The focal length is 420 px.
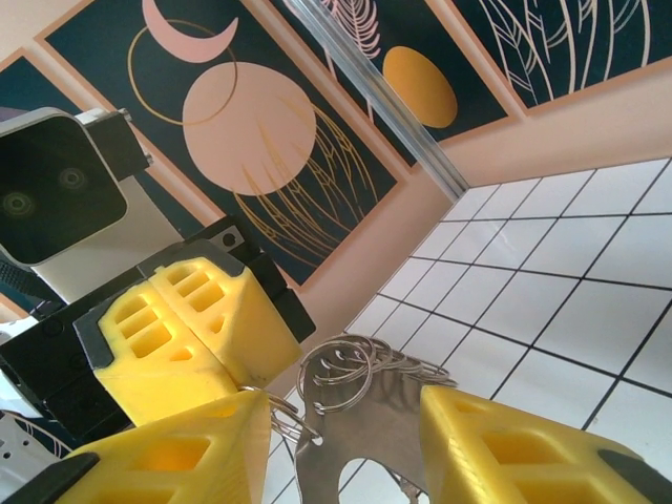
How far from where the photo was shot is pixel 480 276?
612mm

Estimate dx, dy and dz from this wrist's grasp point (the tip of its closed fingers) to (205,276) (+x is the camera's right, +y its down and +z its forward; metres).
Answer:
(-0.045, -0.028, 0.044)

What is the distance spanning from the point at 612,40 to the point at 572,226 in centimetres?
22.0

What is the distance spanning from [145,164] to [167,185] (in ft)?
2.10

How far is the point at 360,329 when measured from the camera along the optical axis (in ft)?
2.52

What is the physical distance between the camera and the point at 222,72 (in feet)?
2.53

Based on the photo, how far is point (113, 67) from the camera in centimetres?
71.2

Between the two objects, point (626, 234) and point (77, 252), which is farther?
point (626, 234)

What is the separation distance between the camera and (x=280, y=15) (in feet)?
2.61

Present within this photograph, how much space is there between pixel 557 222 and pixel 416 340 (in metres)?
0.26

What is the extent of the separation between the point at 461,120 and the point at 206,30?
499 mm

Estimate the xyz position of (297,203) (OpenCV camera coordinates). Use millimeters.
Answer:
(-76, -106, 831)

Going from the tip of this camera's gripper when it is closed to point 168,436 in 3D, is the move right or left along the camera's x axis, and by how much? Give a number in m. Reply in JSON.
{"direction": "left", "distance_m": 0.031}

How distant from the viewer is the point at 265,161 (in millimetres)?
807

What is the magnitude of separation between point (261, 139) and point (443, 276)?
0.43 metres

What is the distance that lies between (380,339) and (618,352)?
14.46 inches

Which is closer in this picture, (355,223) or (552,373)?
(552,373)

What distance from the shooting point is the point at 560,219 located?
1.874 feet

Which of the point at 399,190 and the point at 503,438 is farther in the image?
the point at 399,190

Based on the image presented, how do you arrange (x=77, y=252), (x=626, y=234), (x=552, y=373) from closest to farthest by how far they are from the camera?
(x=77, y=252), (x=552, y=373), (x=626, y=234)

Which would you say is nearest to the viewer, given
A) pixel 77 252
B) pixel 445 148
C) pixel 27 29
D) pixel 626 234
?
pixel 77 252

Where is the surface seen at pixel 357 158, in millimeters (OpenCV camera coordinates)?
(46, -205, 866)

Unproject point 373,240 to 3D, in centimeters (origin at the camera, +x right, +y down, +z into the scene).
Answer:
(8.0, -3.3, 88.3)

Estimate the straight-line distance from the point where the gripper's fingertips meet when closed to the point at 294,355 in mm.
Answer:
38

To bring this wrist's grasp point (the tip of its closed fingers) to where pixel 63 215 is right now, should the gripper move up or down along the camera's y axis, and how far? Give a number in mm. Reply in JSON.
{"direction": "up", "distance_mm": 48}

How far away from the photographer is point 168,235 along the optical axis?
18.1 cm

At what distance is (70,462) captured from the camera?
0.06 metres
